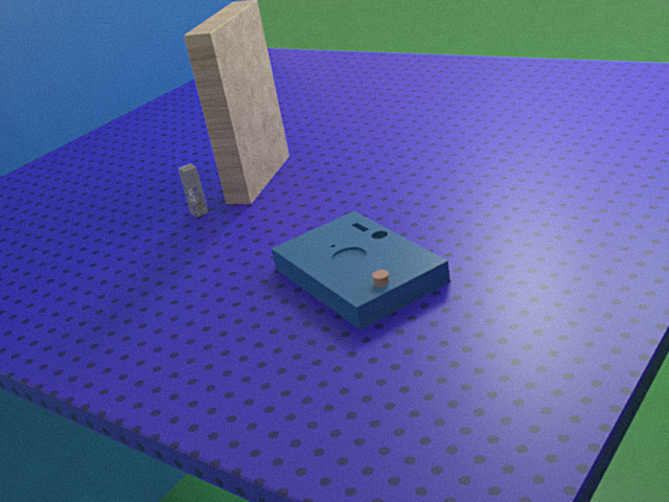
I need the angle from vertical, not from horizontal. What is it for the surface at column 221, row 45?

0 deg.

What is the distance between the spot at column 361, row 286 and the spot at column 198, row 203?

35.7 centimeters.

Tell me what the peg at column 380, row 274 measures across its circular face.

1.7 centimeters.

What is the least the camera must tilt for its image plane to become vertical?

29 deg.

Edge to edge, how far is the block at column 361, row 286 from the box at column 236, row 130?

18.2 centimeters.

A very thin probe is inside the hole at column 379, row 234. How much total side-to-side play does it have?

1.9 centimeters.

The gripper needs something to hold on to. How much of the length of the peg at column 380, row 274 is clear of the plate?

1.0 centimeters.

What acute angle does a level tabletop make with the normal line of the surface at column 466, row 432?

90 deg.

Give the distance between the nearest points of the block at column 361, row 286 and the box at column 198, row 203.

20.8 centimeters.

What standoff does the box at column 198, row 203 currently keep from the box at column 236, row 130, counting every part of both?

2.9 centimeters.

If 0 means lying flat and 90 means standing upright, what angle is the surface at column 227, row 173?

90 deg.

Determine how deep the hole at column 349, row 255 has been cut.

0.4 centimeters.

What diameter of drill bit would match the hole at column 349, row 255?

3.9 centimeters.

